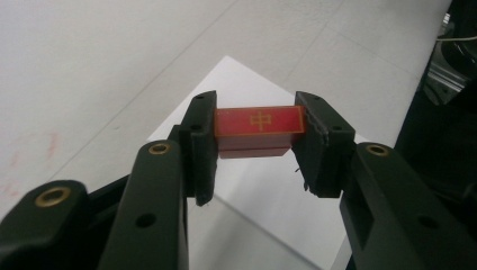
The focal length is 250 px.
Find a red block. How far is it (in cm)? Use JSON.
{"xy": [257, 132], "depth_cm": 7.8}
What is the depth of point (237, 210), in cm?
17.0
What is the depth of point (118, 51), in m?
0.216
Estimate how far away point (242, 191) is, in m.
0.175
